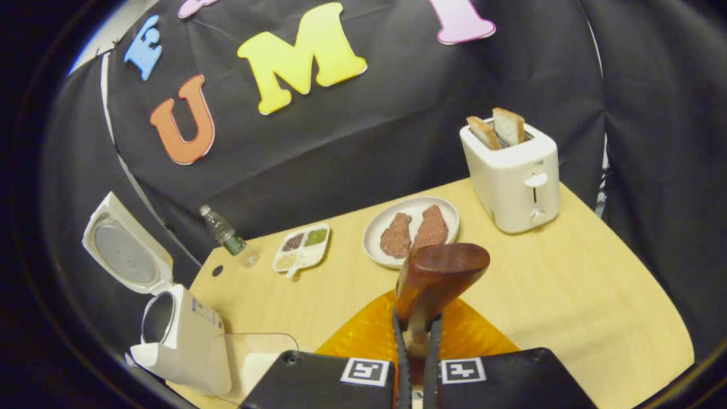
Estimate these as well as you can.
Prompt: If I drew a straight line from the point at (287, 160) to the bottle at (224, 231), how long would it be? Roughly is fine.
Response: That's roughly 31cm.

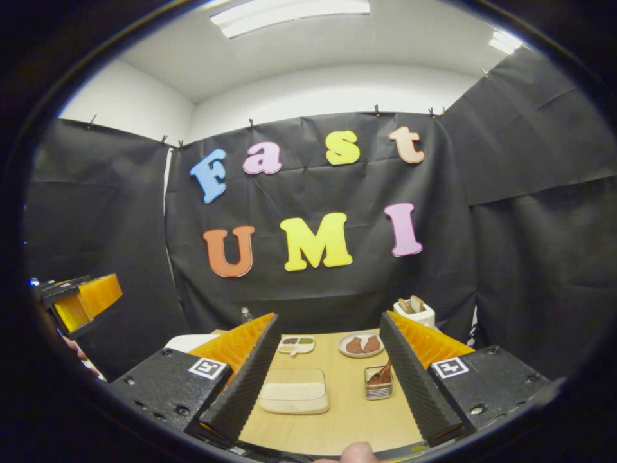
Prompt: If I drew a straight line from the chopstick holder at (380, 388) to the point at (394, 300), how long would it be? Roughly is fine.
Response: That's roughly 67cm.

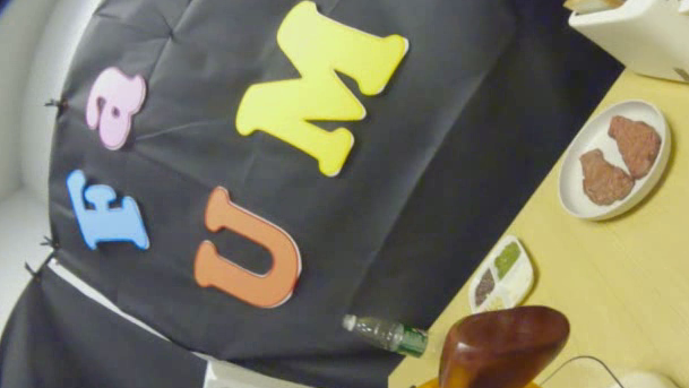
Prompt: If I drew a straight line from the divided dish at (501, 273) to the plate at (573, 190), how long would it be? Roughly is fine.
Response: That's roughly 21cm.

